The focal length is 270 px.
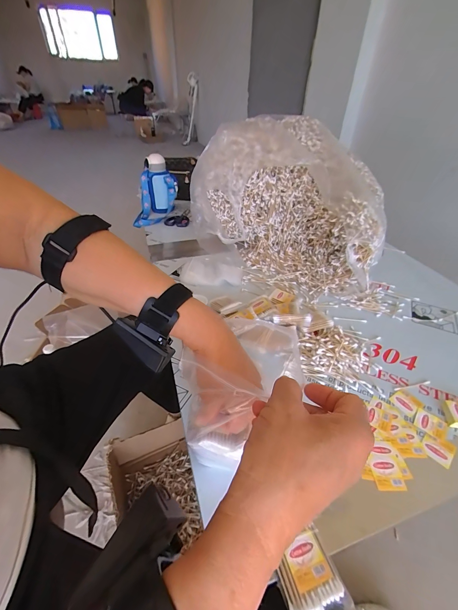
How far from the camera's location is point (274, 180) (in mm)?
818

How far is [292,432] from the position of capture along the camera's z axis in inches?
6.19

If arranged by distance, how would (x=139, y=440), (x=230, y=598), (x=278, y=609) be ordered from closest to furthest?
(x=230, y=598), (x=278, y=609), (x=139, y=440)

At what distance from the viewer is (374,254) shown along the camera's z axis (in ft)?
2.162

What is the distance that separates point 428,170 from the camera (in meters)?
0.751

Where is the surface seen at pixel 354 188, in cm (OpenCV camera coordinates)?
(36.7, -33.8, 78.7)

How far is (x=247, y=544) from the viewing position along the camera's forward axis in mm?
130

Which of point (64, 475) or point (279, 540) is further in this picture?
point (64, 475)

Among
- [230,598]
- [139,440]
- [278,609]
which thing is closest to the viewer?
[230,598]

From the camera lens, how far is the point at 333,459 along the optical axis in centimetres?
15.2

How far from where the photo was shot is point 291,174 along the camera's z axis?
0.822 metres

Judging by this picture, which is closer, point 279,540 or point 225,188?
point 279,540

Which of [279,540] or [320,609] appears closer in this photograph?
[279,540]

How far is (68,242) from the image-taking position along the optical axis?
0.245 meters

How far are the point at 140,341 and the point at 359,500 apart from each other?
350mm

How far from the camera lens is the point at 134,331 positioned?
295 mm

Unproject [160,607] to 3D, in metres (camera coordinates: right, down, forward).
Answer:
(-0.030, 0.133, 0.119)

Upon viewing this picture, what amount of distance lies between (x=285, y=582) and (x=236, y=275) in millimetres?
587

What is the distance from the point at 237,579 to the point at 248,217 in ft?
2.624

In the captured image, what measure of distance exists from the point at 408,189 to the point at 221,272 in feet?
2.189

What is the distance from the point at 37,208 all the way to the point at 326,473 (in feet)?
0.958

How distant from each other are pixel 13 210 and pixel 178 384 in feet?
1.164

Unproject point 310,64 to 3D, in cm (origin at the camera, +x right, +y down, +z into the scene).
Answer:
(53.0, -156.2, 175.6)
